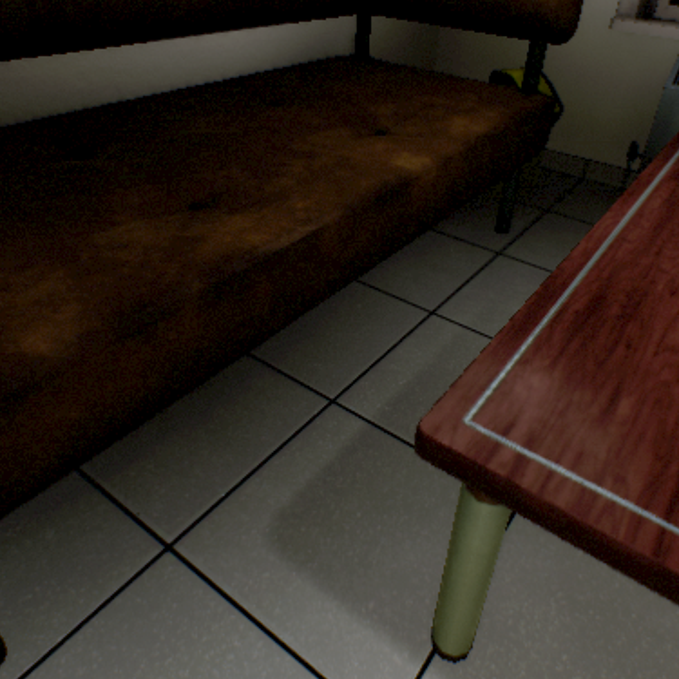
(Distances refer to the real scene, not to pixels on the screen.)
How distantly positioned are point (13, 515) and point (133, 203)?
66 centimetres

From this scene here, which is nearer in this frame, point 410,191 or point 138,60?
point 410,191

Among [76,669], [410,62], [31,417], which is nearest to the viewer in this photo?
[31,417]

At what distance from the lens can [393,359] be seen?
1625 mm

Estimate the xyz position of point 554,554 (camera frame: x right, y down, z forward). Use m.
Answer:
(0.43, 0.42, 1.17)

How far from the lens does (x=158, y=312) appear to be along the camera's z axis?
85cm

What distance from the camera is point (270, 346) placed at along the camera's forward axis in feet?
5.44

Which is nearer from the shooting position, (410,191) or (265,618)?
(265,618)

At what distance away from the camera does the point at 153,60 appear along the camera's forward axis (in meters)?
1.68

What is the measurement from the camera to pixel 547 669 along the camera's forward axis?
101 centimetres

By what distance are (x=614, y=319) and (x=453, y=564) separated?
1.45 ft

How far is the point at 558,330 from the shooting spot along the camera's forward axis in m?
0.86

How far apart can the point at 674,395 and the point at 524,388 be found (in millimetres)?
200

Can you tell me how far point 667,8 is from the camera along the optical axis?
2262 mm

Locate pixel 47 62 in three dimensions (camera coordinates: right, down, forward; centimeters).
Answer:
(-74, -72, 146)

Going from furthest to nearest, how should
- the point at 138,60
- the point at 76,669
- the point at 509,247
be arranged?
the point at 509,247 → the point at 138,60 → the point at 76,669

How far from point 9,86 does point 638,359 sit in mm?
1527

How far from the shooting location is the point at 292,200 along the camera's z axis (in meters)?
1.14

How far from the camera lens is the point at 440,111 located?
1690 millimetres

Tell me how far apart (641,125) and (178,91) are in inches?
79.4

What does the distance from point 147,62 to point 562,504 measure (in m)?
1.65

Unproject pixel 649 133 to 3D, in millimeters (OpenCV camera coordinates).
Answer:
(1409, -941, 2460)

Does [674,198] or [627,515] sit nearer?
[627,515]
